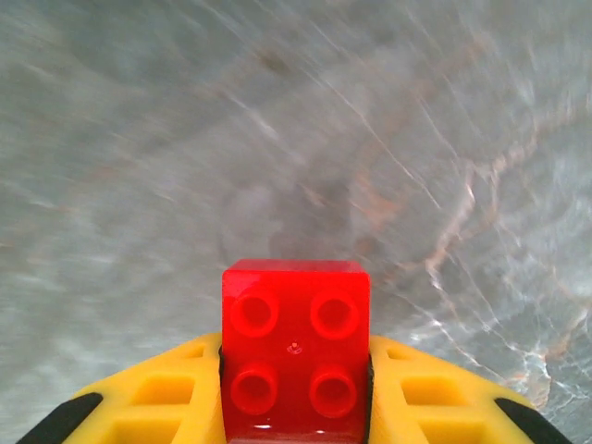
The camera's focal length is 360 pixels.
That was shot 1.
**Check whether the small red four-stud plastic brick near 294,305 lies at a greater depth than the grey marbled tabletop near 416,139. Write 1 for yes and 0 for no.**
0

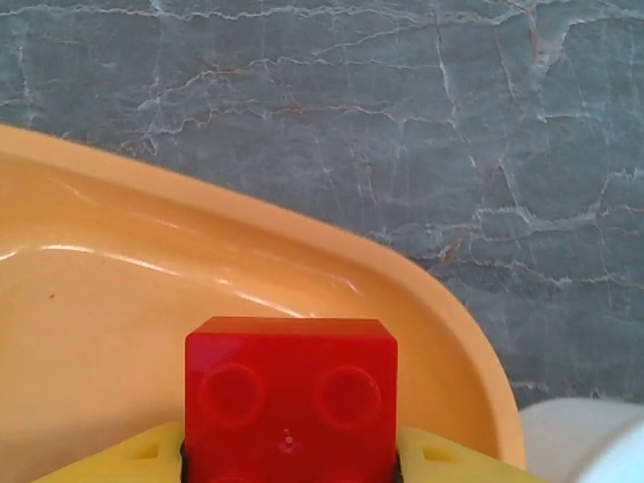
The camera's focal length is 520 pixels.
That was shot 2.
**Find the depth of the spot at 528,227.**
Around 184 millimeters.

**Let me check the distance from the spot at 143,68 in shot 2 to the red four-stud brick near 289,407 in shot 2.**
Around 133 millimeters.

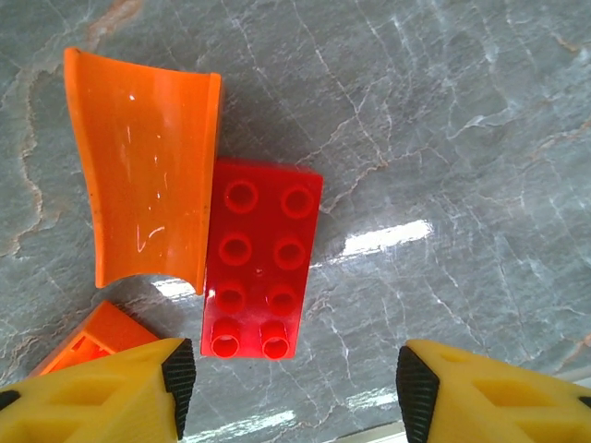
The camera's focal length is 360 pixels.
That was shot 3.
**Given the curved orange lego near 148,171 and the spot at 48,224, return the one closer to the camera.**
The curved orange lego near 148,171.

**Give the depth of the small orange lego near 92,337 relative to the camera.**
Around 107 millimeters.

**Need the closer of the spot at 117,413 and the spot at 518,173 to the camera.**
The spot at 117,413.

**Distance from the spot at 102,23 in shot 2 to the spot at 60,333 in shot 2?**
Around 100 millimeters.

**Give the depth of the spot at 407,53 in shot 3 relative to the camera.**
Around 119 millimeters.

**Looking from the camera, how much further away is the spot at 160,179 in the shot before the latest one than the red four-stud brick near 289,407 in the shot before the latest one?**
Around 25 millimeters.

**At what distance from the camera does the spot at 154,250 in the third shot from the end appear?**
Around 135 millimeters.

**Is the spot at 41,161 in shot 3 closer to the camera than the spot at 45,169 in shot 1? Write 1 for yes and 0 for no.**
1

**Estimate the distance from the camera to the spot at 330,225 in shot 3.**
Around 132 millimeters.

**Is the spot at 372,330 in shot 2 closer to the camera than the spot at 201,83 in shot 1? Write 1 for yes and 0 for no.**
1

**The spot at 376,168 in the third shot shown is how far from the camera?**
Around 128 millimeters.

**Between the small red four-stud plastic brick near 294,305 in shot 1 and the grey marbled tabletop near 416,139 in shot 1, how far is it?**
Around 82 millimeters.

